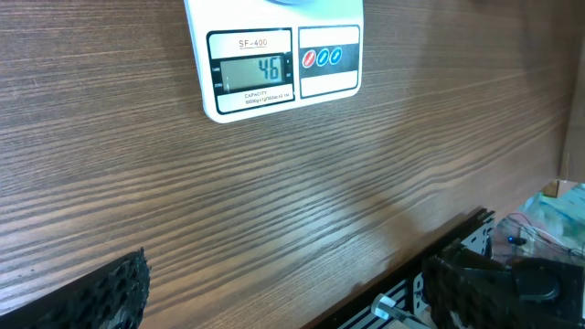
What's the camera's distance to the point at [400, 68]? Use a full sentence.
From the viewpoint of this photo, the point at [400, 68] is 33.0 centimetres away.

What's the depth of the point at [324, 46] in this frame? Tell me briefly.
The point at [324, 46] is at a depth of 24.3 centimetres.

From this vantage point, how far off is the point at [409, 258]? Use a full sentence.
The point at [409, 258] lies at roughly 41.7 centimetres from the camera.

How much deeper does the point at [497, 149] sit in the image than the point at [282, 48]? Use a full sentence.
Relative to the camera, the point at [497, 149] is deeper than the point at [282, 48] by 28.7 centimetres.

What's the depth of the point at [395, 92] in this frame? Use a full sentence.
From where the picture was taken, the point at [395, 92] is about 33.3 centimetres away.

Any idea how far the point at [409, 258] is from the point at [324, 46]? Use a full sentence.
Taking depth into account, the point at [409, 258] and the point at [324, 46] are 31.8 centimetres apart.

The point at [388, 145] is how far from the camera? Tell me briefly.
The depth of the point at [388, 145] is 34.2 centimetres.

